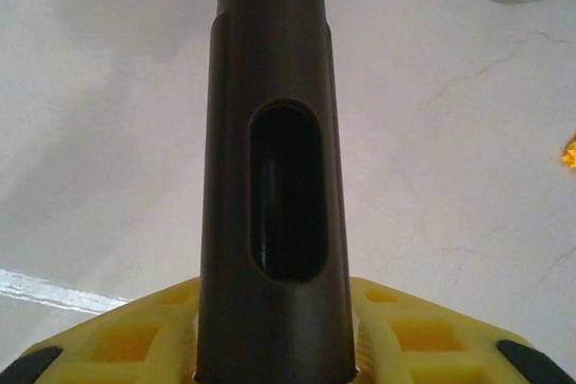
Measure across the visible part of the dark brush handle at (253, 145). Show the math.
Actual size ≈ 2.3 cm
Endpoints: (206, 145), (339, 145)
Apparent size = 339 - 206 = 133 px
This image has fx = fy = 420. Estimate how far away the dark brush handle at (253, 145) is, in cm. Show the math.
Depth = focal length · actual size / apparent size = 420 · 2.3 / 133 = 7.3 cm
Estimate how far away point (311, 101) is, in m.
0.072
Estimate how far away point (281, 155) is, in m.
0.079
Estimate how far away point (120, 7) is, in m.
0.265
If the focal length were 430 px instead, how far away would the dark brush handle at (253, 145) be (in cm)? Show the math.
Depth = focal length · actual size / apparent size = 430 · 2.3 / 133 = 7.4 cm
